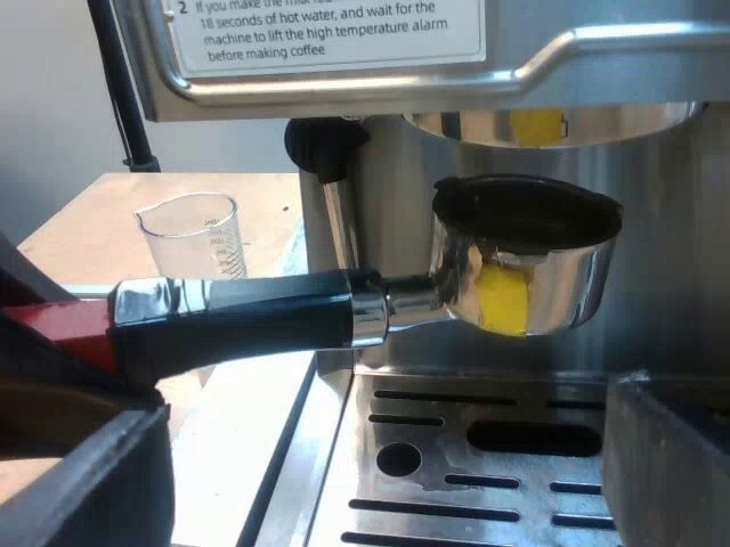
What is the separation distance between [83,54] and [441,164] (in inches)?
37.84

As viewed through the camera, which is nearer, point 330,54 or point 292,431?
point 330,54

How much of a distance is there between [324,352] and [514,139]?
19.5cm

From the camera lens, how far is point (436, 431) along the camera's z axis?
1.011 feet

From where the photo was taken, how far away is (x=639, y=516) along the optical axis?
0.099m

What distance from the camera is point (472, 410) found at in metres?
0.316

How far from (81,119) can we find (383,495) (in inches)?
40.75

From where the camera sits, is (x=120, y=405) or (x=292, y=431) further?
(x=292, y=431)

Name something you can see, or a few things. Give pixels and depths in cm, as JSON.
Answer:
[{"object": "drip tray", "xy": [491, 401], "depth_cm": 32.4}, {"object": "espresso machine", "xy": [342, 97], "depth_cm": 15.9}]

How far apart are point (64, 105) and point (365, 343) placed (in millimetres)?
1063

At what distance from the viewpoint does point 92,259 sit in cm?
58.8

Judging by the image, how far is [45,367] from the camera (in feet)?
0.636

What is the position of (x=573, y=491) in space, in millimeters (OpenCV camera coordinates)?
(77, 81, 275)

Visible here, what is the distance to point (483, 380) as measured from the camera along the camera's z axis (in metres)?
0.333

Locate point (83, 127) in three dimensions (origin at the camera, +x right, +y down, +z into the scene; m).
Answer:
(-0.471, -0.258, 1.137)

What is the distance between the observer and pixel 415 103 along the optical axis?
0.518 ft

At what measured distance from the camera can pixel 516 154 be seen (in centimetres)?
27.5

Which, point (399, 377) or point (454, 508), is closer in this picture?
point (454, 508)
